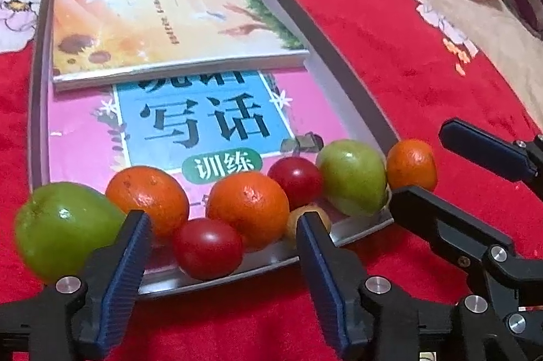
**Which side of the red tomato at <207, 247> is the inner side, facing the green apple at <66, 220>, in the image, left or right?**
left

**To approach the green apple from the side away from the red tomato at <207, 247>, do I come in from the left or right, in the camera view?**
left

